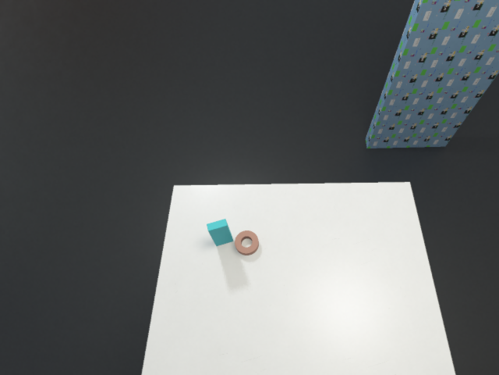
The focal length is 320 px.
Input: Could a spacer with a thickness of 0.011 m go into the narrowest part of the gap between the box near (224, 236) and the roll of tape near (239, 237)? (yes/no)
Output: No.
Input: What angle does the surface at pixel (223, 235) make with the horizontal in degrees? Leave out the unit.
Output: 90
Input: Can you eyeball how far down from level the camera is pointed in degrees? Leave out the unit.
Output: 60
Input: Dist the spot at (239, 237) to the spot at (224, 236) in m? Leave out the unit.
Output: 0.051
